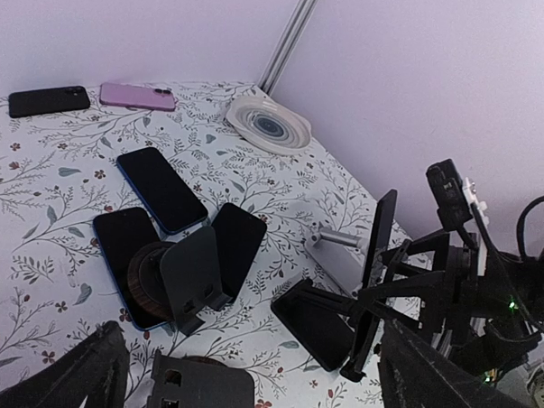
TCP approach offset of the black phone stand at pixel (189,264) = 15.0 centimetres
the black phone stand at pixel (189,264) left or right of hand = left
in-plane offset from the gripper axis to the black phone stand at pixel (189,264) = 5.7 centimetres left / 9.1 centimetres down
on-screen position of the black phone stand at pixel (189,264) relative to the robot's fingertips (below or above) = above
